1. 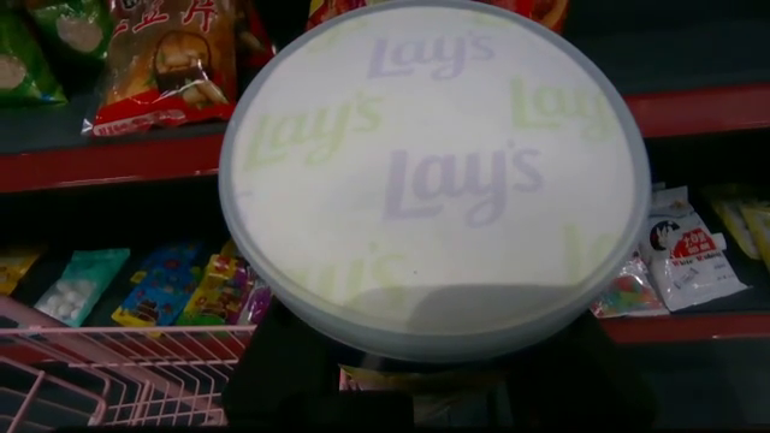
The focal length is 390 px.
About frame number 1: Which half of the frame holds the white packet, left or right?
right
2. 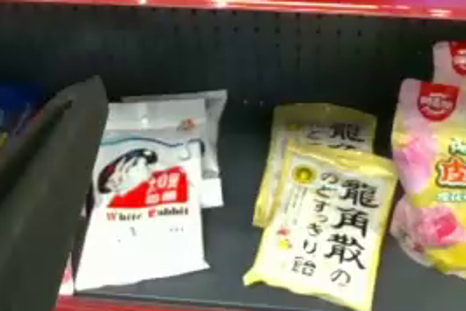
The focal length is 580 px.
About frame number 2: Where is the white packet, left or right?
left
